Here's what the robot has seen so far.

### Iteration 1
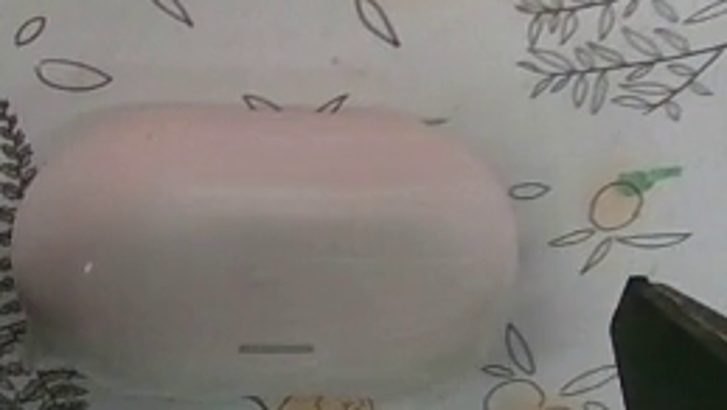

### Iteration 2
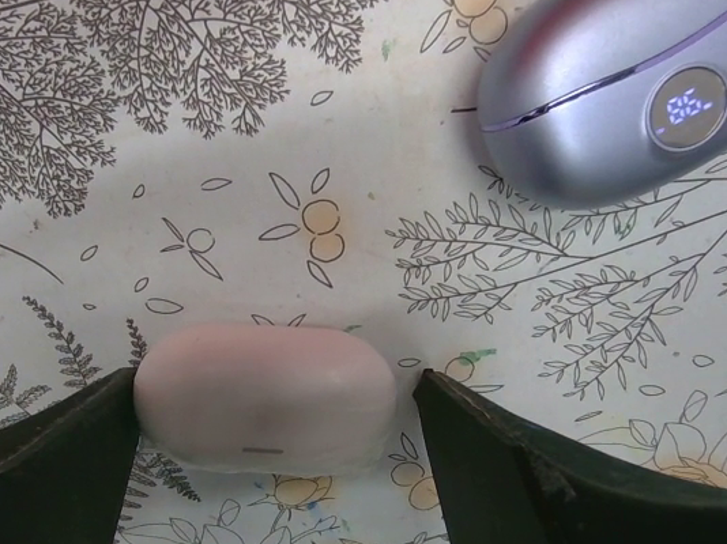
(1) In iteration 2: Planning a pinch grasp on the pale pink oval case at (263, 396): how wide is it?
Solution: 38 mm
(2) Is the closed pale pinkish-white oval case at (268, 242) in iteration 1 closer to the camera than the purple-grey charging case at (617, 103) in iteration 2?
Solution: nope
